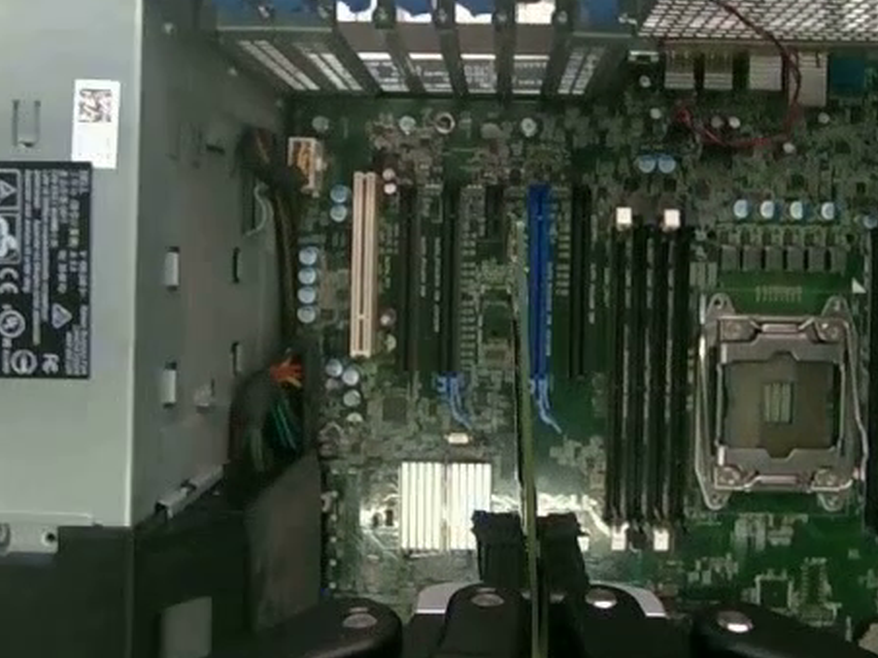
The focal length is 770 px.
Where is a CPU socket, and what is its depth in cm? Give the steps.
Position in the image: (777, 422)
Opposite edges: (779, 491), (782, 316)
Apparent size = sqrt((782 - 779)^2 + (491 - 316)^2) = 175 px
Actual size: about 8.3 cm
Distance from the camera = focal length * actual size / apparent size = 770 * 8.3 / 175 = 36.5 cm
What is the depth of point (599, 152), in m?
0.368
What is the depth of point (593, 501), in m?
0.366
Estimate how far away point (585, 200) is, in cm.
36.2
